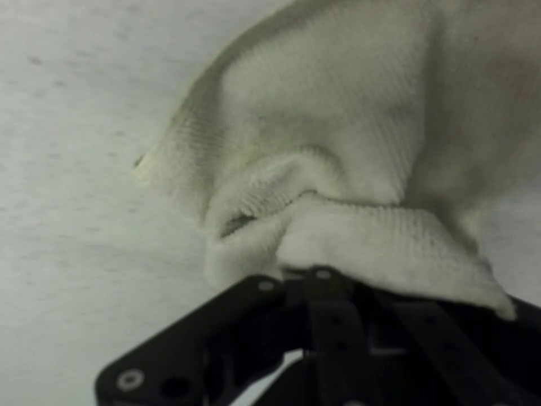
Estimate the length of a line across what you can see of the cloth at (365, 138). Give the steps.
Actual size ≈ 13.7 cm
Endpoints: (173, 118), (534, 157)
Size in pixels = √((534 − 173)² + (157 − 118)²) = 363 px
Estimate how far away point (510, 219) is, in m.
0.181
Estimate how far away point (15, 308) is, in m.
0.233
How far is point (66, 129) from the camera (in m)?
0.158
